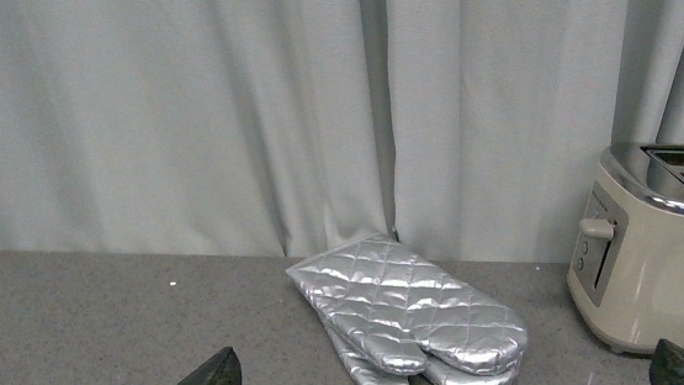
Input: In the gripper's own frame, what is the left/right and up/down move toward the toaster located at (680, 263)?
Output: It's 25.4 centimetres right and 15.6 centimetres down in the gripper's frame.
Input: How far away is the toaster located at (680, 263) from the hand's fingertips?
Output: Distance is 43.1 centimetres.
